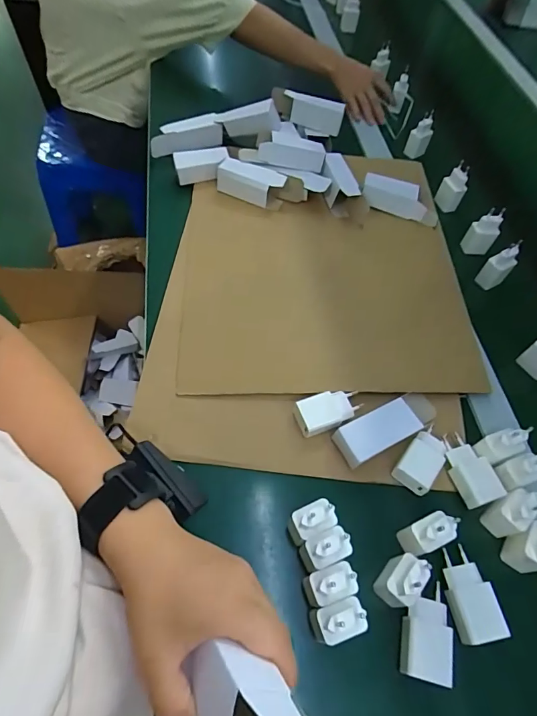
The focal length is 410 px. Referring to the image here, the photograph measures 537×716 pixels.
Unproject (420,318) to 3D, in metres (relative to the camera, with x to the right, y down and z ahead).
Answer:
(0.233, -0.060, 0.632)

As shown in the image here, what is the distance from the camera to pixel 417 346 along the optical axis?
63.7 centimetres

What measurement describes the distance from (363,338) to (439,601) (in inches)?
14.98

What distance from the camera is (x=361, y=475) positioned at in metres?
0.46

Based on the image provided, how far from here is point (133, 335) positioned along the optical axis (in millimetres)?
1037

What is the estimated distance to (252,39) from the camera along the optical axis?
805mm

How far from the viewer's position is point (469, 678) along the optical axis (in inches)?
15.38

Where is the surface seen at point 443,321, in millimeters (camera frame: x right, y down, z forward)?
(263, -55, 622)

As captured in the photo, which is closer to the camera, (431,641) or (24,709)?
(24,709)

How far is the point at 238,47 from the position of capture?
824mm

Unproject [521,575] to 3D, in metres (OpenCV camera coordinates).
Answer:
(0.259, 0.222, 0.423)

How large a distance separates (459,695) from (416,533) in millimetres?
149

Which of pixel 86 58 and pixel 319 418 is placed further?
pixel 86 58

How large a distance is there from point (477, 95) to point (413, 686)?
118.6cm

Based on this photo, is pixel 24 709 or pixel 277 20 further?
pixel 277 20

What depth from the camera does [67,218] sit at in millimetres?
1507

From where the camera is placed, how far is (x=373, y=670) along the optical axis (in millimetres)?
389

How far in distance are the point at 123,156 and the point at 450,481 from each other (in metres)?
1.07

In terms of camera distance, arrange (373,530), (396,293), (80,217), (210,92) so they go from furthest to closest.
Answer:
(80,217) → (210,92) → (396,293) → (373,530)

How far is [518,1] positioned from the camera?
3.636 ft

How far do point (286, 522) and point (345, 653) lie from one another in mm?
126

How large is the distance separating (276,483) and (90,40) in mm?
1028

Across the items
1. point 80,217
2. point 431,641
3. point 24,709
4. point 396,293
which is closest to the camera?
point 24,709
